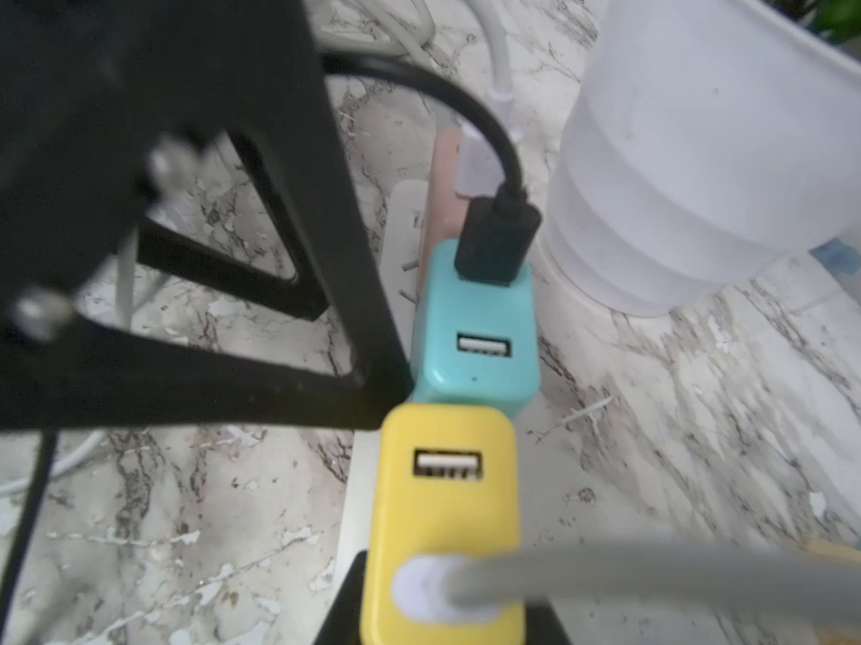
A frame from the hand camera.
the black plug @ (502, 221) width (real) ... 0.5 inches
